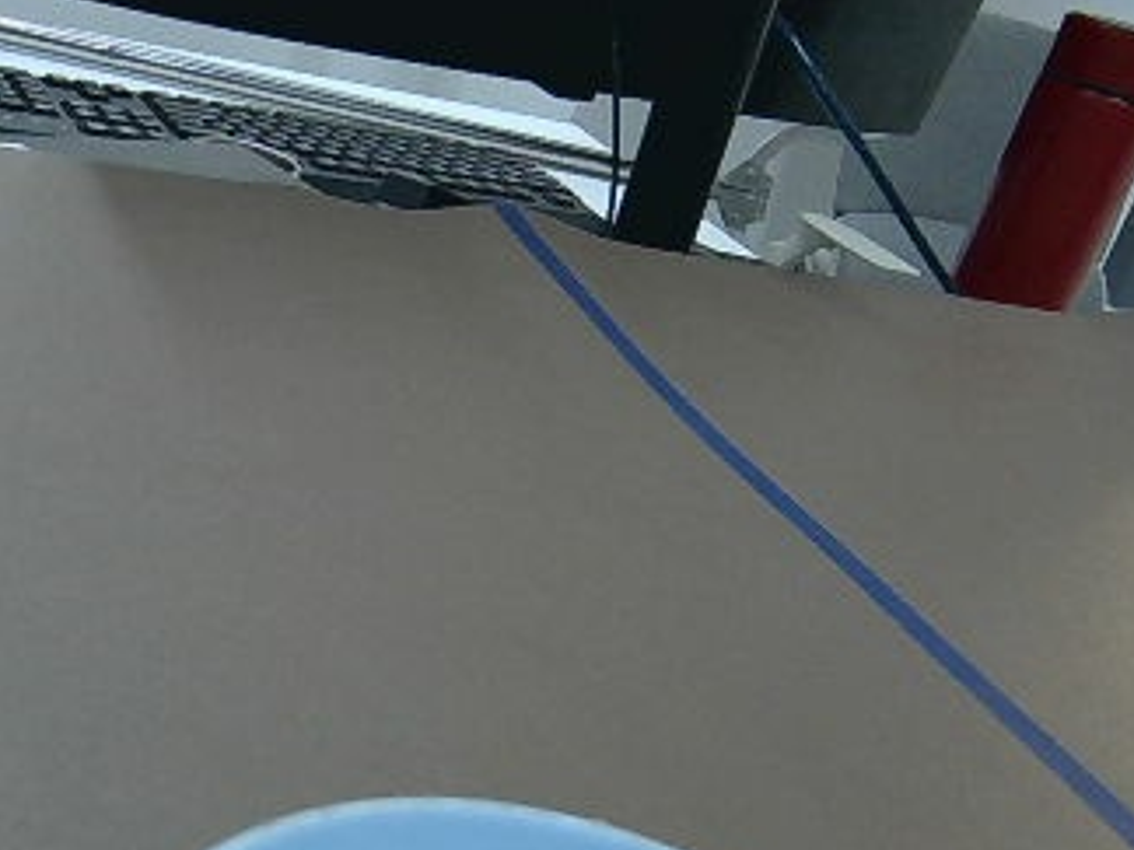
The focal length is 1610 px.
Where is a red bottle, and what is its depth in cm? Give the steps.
Location: (1034, 159)
Opposite edges: (1008, 139), (1129, 194)
Span in the image = sqrt((1129 - 1008)^2 + (194 - 139)^2) = 133 px
Real span ≈ 6.3 cm
Depth = focal length * real span / span in the image = 1610 * 6.3 / 133 = 76.3 cm
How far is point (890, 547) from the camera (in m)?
0.448
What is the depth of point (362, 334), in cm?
49.3
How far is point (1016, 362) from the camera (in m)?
0.648
